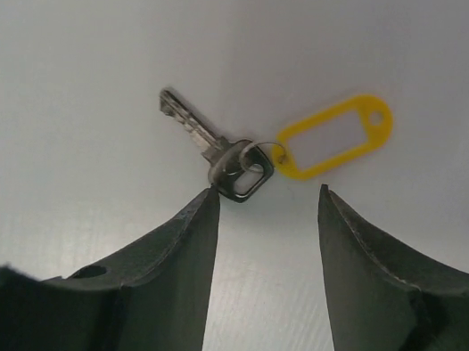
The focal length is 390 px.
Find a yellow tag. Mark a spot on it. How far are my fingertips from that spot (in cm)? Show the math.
Where the fingertips would meet: pixel (267, 197), depth ≈ 14.9 cm
Yellow tag: pixel (364, 104), depth ≈ 15.1 cm
Ahead = object depth − fingertip depth = 15.1 − 14.9 = 0.2 cm
Right of the fingertips ≈ 3.8 cm
Down from the fingertips ≈ -3.6 cm
Distance = √(ahead² + right² + down²) = √(0.2² + 3.8² + (-3.6)²) = 5.2 cm
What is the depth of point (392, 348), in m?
0.061
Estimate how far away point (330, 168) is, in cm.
15.6
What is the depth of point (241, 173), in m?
0.156
